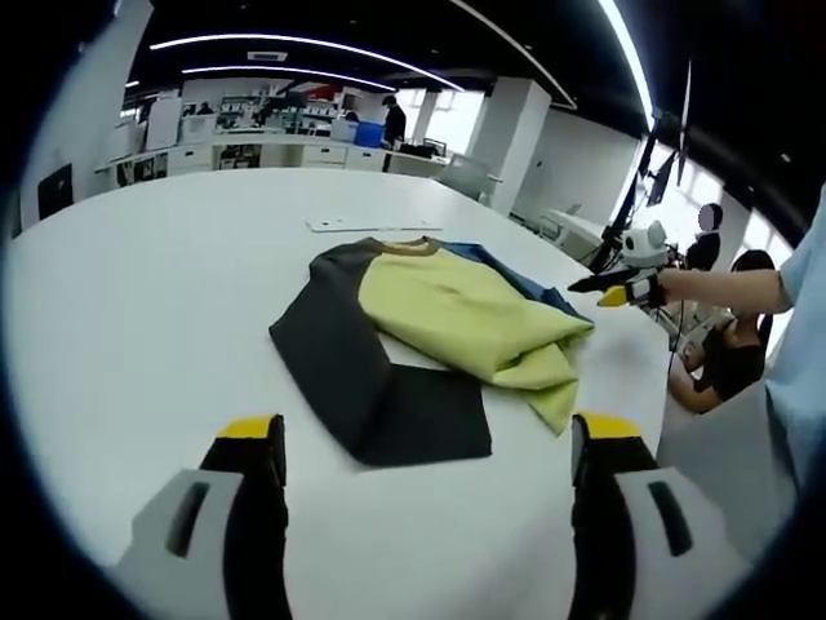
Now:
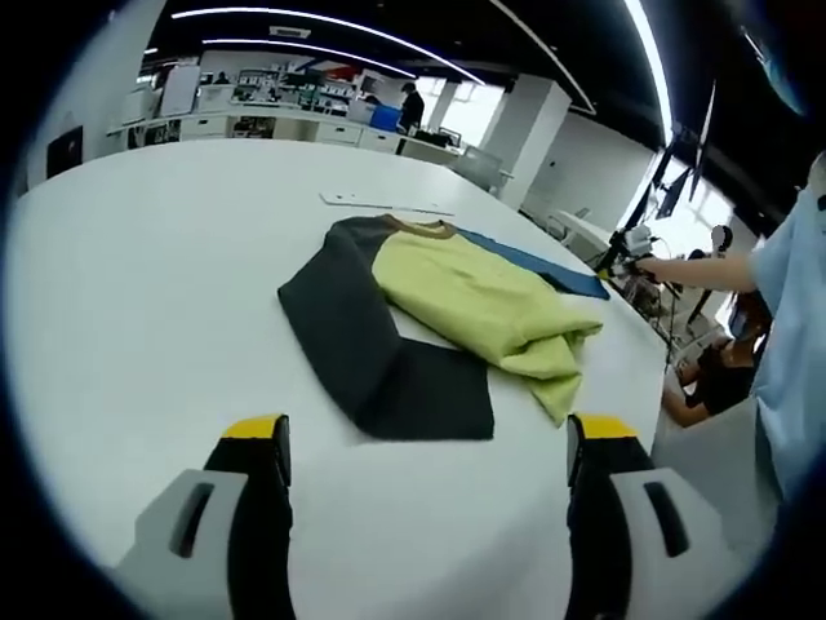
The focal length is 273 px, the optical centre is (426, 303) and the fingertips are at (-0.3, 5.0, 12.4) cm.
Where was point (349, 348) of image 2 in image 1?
[340, 380]
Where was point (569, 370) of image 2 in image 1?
[565, 377]
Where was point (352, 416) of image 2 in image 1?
[349, 447]
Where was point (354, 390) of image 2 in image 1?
[349, 421]
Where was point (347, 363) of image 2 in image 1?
[340, 395]
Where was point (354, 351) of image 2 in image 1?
[346, 383]
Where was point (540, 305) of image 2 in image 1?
[529, 314]
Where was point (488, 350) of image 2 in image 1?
[480, 367]
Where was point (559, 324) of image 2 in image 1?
[550, 332]
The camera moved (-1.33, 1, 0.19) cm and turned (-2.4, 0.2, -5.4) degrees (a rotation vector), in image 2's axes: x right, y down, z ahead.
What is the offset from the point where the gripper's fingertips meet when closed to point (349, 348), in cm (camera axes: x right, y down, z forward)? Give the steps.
Match in image 1: (340, 380)
Lens distortion: too large to triangulate
Depth by eye ≈ 19.0 cm
Right of the camera ≈ -5.6 cm
Down from the camera ≈ 3.2 cm
Offset = (right, down, depth) - fingertips = (-5.6, 3.2, 19.0) - (-0.3, 5.0, 12.4) = (-5.3, -1.8, 6.6) cm
Between the fingers? no
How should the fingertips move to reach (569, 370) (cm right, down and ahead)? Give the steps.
Match in image 1: (565, 377)
Lens distortion: too large to triangulate
Depth by eye ≈ 23.9 cm
Right of the camera ≈ 14.3 cm
Down from the camera ≈ 6.6 cm
Offset = (right, down, depth) - fingertips = (14.3, 6.6, 23.9) - (-0.3, 5.0, 12.4) = (14.6, 1.6, 11.5) cm
Between the fingers? no
